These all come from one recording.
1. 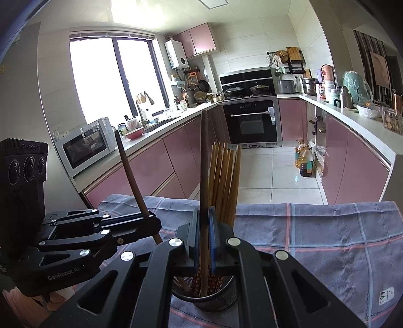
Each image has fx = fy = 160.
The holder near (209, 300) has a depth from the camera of 11 centimeters.
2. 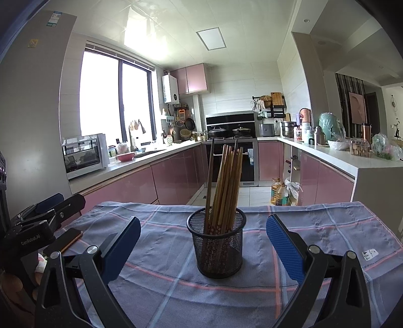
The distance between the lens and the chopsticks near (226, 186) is 26 centimeters.
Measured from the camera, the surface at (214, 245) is 19 centimeters away.
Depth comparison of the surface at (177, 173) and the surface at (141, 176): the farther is the surface at (177, 173).
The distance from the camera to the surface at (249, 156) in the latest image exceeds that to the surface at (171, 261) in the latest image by 204 centimeters.
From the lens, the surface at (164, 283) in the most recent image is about 21 centimeters away.
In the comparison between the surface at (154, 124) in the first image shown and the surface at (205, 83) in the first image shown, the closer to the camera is the surface at (154, 124) in the first image shown.
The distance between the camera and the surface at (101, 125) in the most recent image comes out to 138 centimeters.
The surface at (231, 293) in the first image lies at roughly 14 centimeters from the camera.
